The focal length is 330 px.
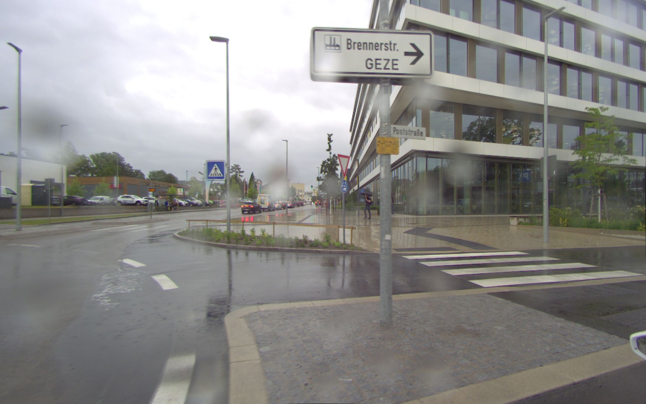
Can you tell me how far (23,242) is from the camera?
35.9 feet

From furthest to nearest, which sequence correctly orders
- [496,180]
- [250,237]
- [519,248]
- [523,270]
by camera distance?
[496,180]
[250,237]
[519,248]
[523,270]

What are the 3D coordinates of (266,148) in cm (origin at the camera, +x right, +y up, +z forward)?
(-257, 234, 1448)

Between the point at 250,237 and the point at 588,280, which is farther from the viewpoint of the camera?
the point at 250,237

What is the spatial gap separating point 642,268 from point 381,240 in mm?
6655

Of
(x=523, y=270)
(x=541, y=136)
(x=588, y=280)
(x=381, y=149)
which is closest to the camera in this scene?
(x=381, y=149)

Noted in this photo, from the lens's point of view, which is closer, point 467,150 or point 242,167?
point 242,167

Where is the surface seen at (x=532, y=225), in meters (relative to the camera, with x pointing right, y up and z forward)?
(9.60, -0.94, 15.39)

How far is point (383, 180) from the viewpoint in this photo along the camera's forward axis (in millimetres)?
4067

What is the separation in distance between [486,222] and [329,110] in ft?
49.0

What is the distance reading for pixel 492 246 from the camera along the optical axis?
1018 centimetres

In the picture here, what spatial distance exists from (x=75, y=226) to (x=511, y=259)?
19.0 meters

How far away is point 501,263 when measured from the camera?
7561mm

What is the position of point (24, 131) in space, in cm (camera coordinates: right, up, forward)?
(-1429, 332, 1572)

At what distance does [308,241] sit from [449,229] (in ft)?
22.1

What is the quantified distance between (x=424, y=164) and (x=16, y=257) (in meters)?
10.1

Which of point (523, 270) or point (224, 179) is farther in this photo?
point (224, 179)

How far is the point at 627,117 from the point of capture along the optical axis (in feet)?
116

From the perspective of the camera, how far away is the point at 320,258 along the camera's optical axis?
469 inches

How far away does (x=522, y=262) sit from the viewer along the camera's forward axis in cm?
769

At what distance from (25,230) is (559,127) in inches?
1654

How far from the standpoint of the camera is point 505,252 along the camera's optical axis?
907 cm

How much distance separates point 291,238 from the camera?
36.7 ft
